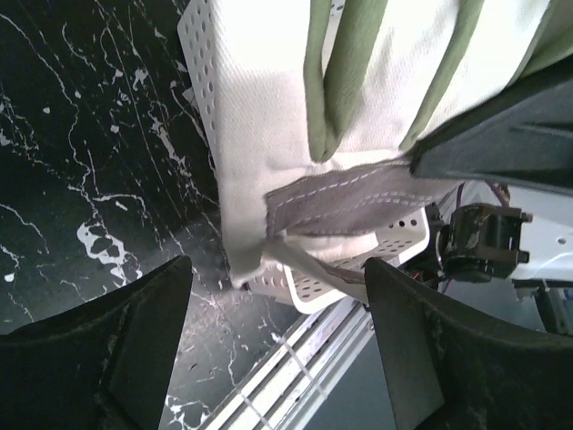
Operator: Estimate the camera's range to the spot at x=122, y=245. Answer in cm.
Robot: Somewhere near 28.9 cm.
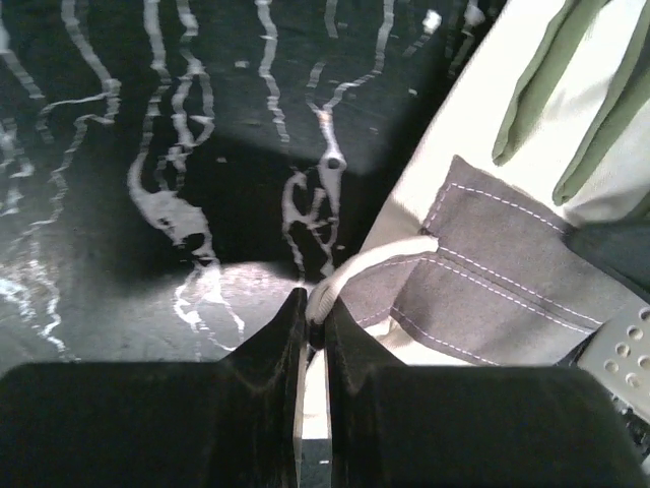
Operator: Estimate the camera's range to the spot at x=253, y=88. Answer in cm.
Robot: Somewhere near 13.5 cm.
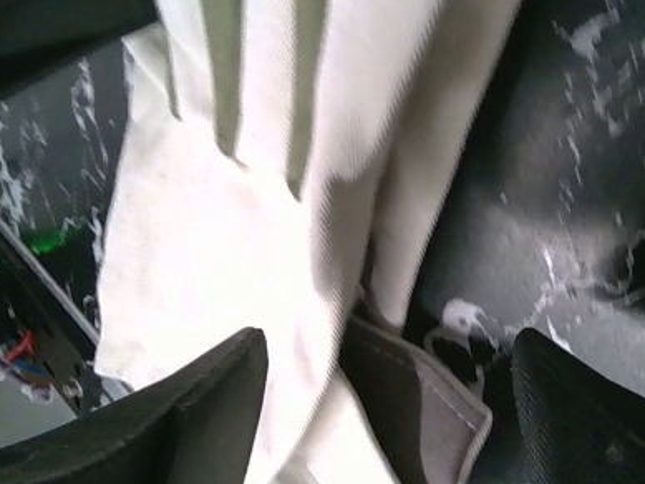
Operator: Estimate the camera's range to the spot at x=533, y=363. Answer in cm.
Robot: Somewhere near 13.4 cm.
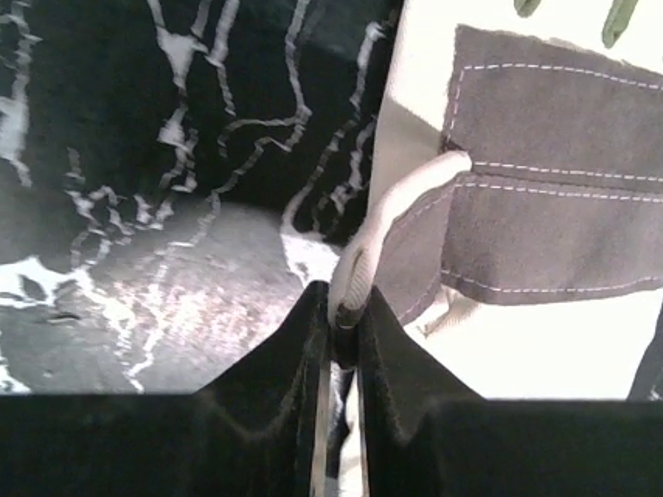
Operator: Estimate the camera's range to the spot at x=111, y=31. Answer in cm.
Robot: Somewhere near 13.8 cm.
